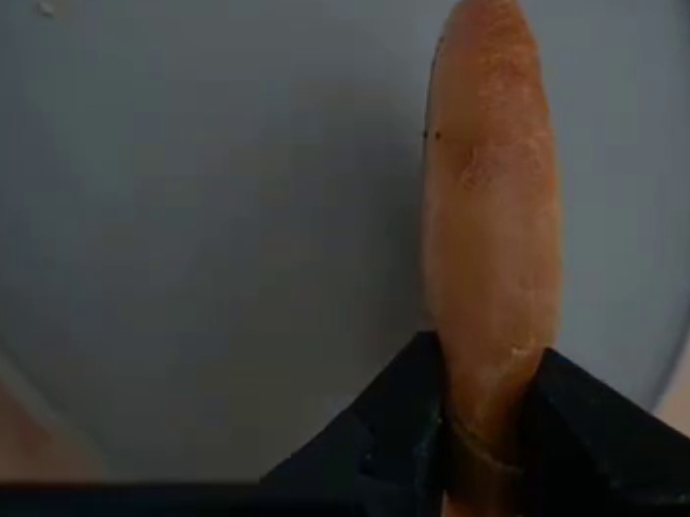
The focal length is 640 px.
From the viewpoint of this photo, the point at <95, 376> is 5 inches away.
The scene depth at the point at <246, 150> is 6 inches.
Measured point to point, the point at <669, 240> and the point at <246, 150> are 6 inches apart.
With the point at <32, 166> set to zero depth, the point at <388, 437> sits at -2 inches.
